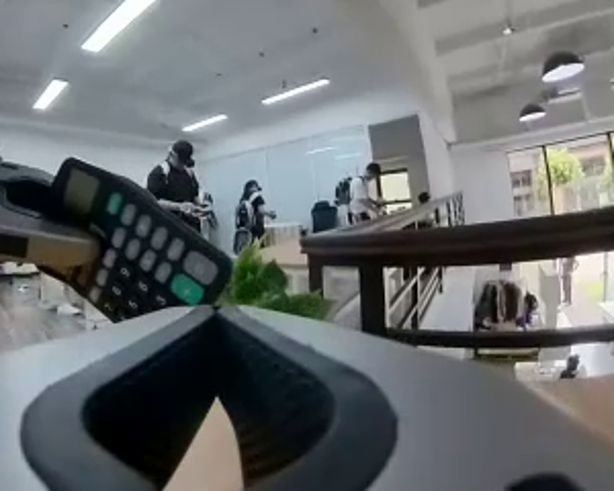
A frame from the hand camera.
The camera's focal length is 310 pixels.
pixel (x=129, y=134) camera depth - 561.4 cm.
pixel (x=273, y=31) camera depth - 384.3 cm.
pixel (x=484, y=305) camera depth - 773.0 cm.
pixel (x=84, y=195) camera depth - 18.0 cm.
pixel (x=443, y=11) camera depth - 374.8 cm.
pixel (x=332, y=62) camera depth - 515.9 cm.
